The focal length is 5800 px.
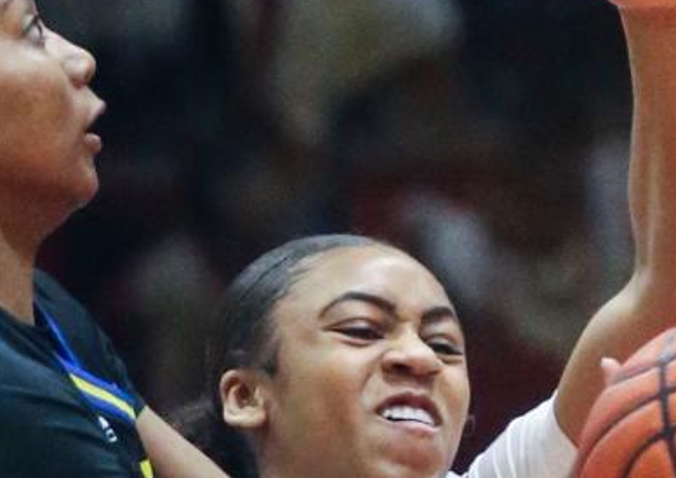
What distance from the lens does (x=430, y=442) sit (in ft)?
22.5

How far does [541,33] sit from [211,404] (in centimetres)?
1339

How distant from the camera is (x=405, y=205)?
20818 mm

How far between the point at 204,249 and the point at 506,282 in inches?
55.5

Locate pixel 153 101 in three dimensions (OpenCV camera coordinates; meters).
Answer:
(-0.69, -0.52, 21.82)

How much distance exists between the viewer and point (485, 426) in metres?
19.3

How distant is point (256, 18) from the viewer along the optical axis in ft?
69.9

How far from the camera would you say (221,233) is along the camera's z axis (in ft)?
70.5

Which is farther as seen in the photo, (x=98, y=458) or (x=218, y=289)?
(x=218, y=289)

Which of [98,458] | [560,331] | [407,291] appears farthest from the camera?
[560,331]

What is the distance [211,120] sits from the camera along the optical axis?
21.6 meters

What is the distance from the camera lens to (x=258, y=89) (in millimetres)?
21414

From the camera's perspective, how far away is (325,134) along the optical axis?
21.1m

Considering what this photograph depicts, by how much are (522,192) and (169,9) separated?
6.41 ft

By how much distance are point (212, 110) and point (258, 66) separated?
15.2 inches

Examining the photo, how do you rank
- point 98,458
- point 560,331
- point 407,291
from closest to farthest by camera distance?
point 98,458 → point 407,291 → point 560,331

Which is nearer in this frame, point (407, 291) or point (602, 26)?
point (407, 291)

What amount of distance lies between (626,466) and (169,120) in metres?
16.8

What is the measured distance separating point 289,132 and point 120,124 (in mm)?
883

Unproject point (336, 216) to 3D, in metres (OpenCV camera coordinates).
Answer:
(-0.01, -0.08, 20.96)

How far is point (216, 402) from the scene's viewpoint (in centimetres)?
736

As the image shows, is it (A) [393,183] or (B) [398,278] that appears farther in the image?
(A) [393,183]

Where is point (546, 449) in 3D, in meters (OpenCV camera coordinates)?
(0.23, 0.23, 6.37)
